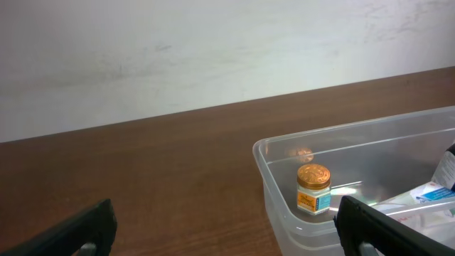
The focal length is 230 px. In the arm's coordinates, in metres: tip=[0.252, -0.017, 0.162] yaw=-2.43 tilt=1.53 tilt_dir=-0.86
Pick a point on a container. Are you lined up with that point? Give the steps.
Container: pixel (381, 153)
Where the gripper would land if it went straight down: below the image
Error right in the image ~ 0.201 m
Error up in the image ~ 0.194 m
Image right, in the arm's axes = (cos(yaw), sin(yaw)) = (cos(-2.43), sin(-2.43)) = (-0.757, -0.653)
Image up, in the arm's axes = (-sin(yaw), cos(yaw)) = (0.653, -0.757)
Move = error right * image right + error up * image up = 0.201 * (-0.757, -0.653) + 0.194 * (0.653, -0.757) = (-0.025, -0.278) m
New position = tip + move = (0.252, -0.017) + (-0.025, -0.278) = (0.227, -0.295) m
Length of the move = sqrt((-0.025)**2 + (-0.278)**2) = 0.279 m
Lined up (within 0.02 m)? 0.279 >= 0.02, so no
